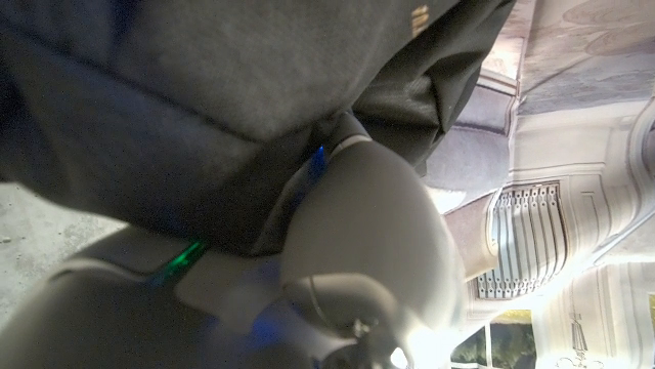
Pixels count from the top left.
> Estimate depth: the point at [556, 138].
14.4 in.
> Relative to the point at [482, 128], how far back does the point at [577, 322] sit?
4.7 in.
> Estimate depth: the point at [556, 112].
13.8 in.
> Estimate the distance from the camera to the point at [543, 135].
14.4 in.
